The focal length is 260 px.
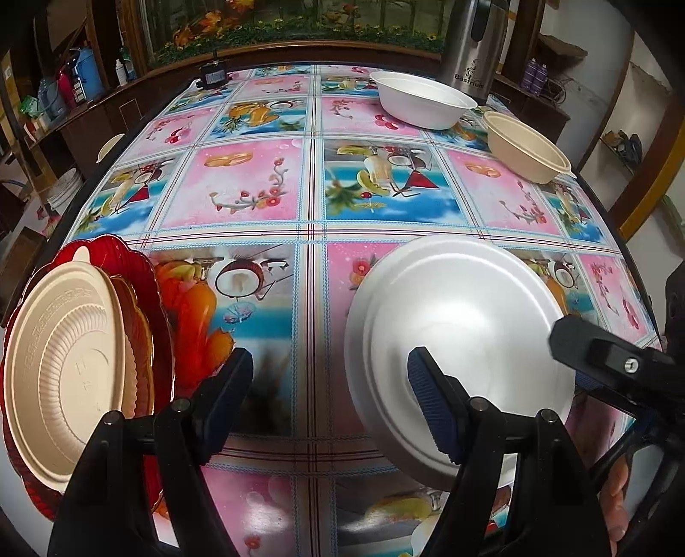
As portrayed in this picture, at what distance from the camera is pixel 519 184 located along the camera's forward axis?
0.25 metres

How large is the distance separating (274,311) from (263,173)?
0.14 meters

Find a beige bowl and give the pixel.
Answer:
(529, 148)

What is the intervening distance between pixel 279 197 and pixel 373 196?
0.261 ft

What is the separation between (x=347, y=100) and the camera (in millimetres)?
336

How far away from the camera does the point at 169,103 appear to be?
1.229 feet

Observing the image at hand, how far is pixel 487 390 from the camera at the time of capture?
4.96 inches

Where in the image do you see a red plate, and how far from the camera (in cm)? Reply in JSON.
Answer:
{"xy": [141, 274], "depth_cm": 12.0}

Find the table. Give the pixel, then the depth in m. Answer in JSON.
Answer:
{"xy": [240, 189], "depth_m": 0.217}

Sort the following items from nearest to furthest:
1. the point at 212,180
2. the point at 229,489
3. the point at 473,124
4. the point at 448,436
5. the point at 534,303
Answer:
the point at 448,436 < the point at 229,489 < the point at 534,303 < the point at 212,180 < the point at 473,124

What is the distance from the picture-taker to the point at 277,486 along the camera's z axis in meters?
0.10

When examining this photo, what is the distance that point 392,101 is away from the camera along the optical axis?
26.6cm

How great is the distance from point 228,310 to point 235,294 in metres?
0.01

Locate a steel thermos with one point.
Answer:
[475,43]

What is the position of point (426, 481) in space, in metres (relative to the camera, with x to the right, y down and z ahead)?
(0.037, 0.076, 0.073)

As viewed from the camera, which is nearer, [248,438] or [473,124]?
[248,438]

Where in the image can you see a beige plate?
(64, 369)

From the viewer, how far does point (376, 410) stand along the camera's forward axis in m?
0.09

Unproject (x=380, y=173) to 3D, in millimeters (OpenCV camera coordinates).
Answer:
(49, -102, 234)

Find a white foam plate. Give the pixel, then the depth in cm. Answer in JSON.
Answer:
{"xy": [463, 339], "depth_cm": 14.2}

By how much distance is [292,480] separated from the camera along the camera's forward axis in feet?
0.35

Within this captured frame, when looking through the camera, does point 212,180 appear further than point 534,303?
Yes

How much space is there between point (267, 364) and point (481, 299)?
132 mm
